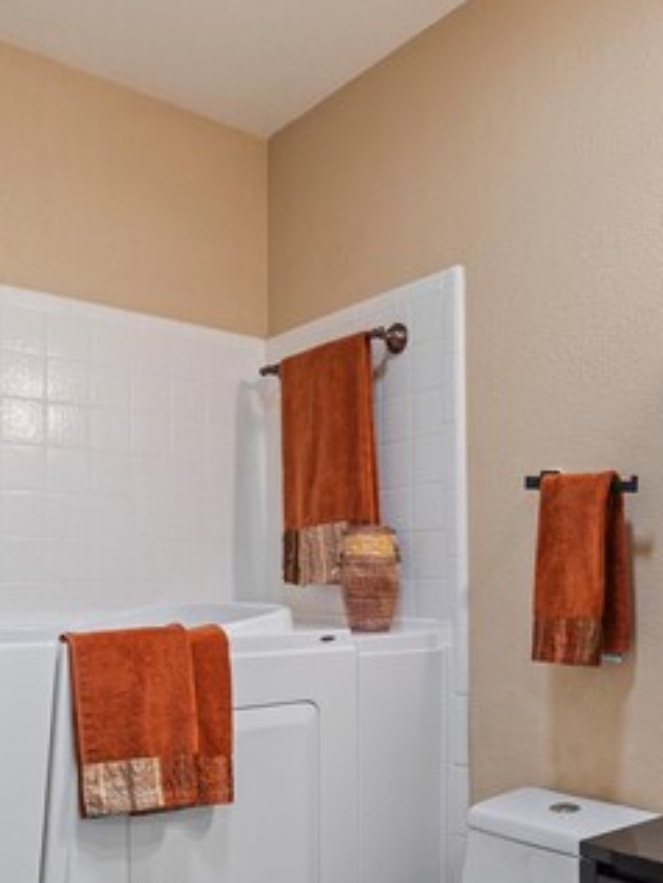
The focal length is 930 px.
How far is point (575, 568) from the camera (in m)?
1.823
